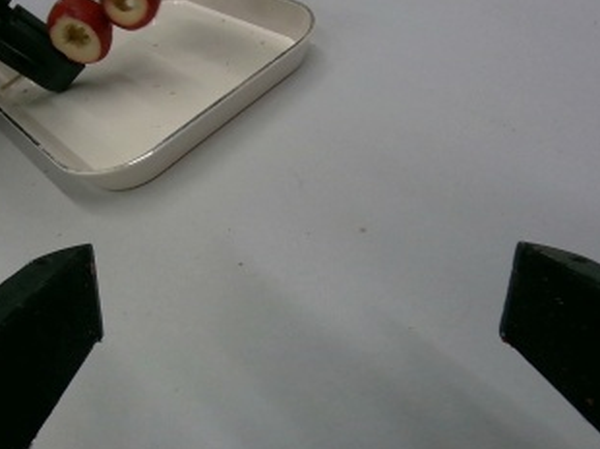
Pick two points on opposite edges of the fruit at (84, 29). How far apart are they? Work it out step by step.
Real size ≈ 2.9 cm
Endpoints: (49, 29), (111, 29)
Apparent size = 111 − 49 = 62 px
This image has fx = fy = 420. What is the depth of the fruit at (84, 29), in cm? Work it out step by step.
Depth = focal length × real size / apparent size = 420 × 2.9 / 62 = 19.6 cm
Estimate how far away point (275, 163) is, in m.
0.183
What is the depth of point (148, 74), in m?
0.234
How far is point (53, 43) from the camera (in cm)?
21.0
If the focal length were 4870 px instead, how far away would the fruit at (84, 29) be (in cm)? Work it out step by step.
Depth = focal length × real size / apparent size = 4870 × 2.9 / 62 = 227.8 cm
